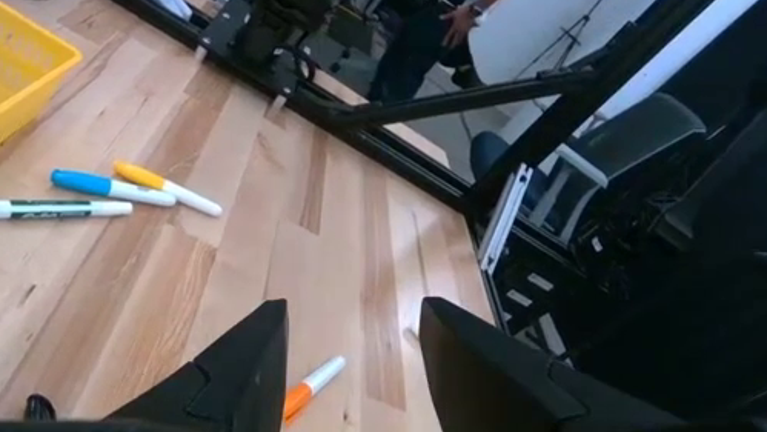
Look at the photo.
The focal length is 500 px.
To fix the centring error on the yellow-capped marker at (131, 171), should the camera be rotated right or left?

left

Mirror the photo across its vertical centre line. From the orange-capped marker at (302, 394), which way is the yellow-capped marker at (131, 171) now, right or left?

right

